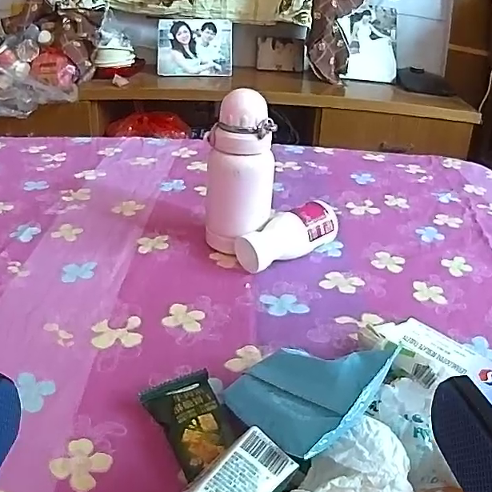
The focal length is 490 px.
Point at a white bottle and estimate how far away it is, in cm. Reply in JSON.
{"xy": [286, 236], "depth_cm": 48.8}
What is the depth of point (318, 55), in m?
1.496
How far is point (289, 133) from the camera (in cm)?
158.5
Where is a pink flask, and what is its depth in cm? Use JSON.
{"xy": [239, 180], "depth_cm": 47.8}
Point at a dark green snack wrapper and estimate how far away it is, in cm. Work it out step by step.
Location: (190, 424)
Edge pixels: (166, 437), (221, 404)
Size in the image = √((221 - 166)² + (437 - 404)²) = 64 px
Physical size ≈ 4.1 cm
Depth = focal length · physical size / size in the image = 490 · 4.1 / 64 = 31.4 cm
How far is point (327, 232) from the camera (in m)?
0.509
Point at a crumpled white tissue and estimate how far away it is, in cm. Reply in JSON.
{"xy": [354, 488], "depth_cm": 22.2}
